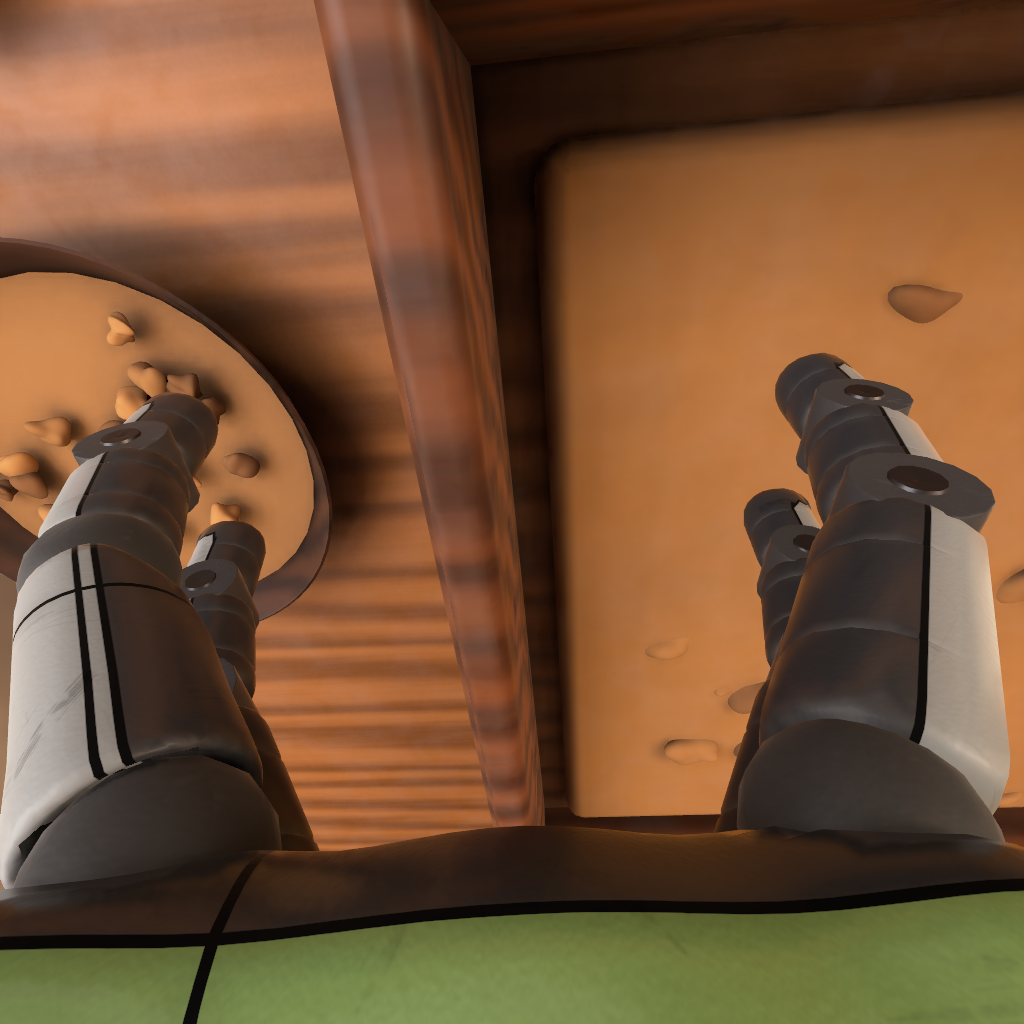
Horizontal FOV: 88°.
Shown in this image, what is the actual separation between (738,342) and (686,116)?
10.9 cm

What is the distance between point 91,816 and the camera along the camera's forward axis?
0.041m

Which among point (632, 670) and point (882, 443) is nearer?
point (882, 443)

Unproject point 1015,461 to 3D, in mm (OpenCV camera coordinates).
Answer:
(301, -30, 315)

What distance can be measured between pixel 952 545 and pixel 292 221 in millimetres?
343

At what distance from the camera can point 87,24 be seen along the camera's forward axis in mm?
255

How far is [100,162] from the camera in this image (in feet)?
0.941

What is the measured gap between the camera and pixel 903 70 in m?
0.240

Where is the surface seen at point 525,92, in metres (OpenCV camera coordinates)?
(0.006, -0.197, 0.247)

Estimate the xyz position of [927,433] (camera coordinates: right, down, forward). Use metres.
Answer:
(0.241, -0.045, 0.306)

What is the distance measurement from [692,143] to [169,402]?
0.239 meters

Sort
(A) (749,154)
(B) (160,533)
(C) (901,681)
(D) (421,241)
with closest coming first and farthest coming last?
(C) (901,681) < (B) (160,533) < (D) (421,241) < (A) (749,154)

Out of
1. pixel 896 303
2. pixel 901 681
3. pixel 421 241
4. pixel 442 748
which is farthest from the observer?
pixel 442 748

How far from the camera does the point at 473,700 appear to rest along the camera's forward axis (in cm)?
27.5

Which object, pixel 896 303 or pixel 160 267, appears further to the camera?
pixel 160 267

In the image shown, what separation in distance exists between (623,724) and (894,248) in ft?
1.287

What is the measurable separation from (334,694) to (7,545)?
295 mm

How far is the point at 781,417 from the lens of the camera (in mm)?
302

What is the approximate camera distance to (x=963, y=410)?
297mm

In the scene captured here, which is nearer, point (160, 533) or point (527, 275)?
point (160, 533)

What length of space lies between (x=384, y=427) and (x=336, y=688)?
30.7cm

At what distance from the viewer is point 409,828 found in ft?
2.319

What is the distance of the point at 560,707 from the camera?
51.1cm
